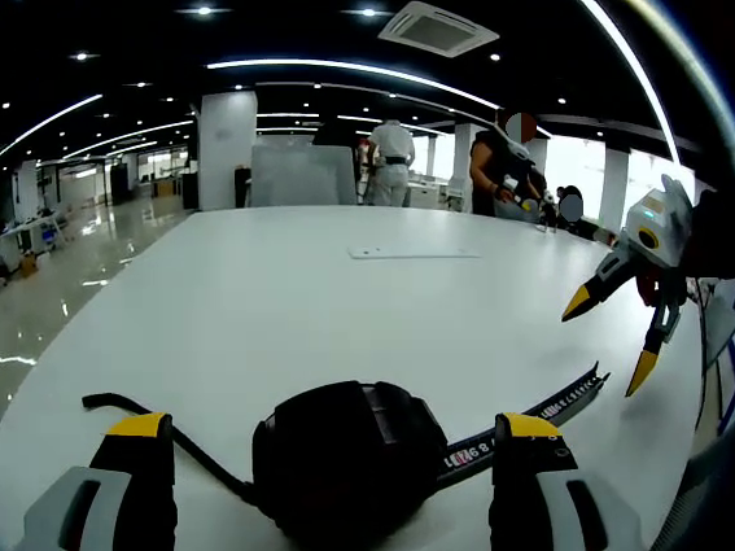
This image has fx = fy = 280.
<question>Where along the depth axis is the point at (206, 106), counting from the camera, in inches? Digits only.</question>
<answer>146.7</answer>
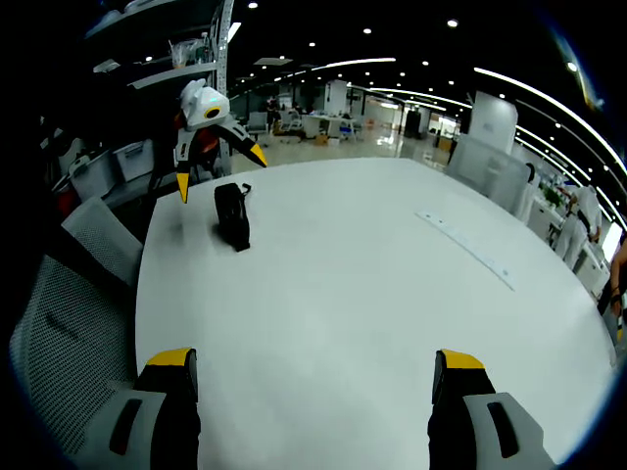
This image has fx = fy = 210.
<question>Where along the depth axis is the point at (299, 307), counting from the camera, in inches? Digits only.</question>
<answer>9.2</answer>
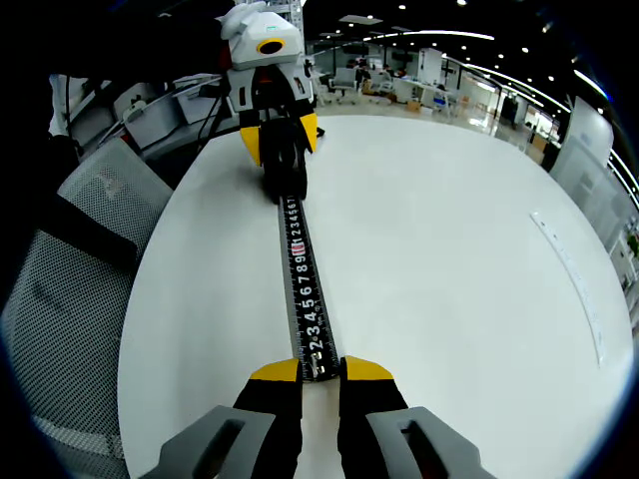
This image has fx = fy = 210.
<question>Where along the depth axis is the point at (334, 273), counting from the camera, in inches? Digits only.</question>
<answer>6.6</answer>
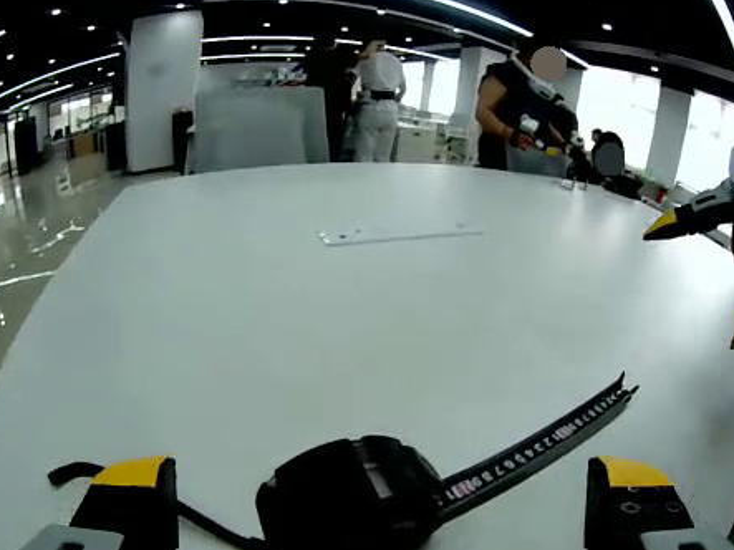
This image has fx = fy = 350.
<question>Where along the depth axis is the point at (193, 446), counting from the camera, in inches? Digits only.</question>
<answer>8.1</answer>
